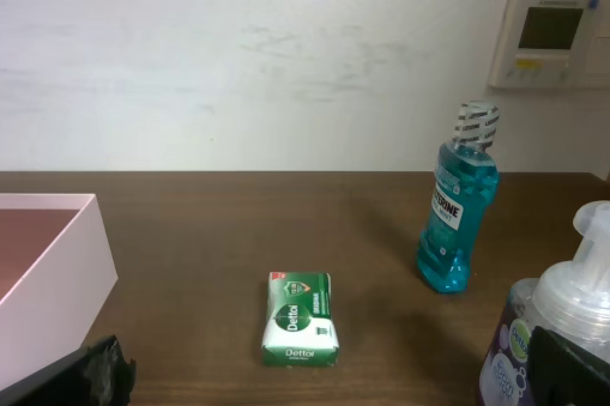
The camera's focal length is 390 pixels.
Prompt: If this picture were projected onto a screen, which side would the wall thermostat be on for the audience in front: right or left?
1: left
2: right
Response: 2

Prompt: After rotating the image a quarter turn to the right, would the wall thermostat sit below or above the green soap packet near 299,343?
1: below
2: above
Response: 1

Prompt: Suppose a bug flipped the camera feed horizontally. Would the teal mouthwash bottle near 466,171 then show up to the right or left of the green soap packet near 299,343?
1: right
2: left
Response: 2

Prompt: Pulled directly away from the camera, would the wall thermostat lead the way ahead of the teal mouthwash bottle near 466,171?
1: yes
2: no
Response: 1

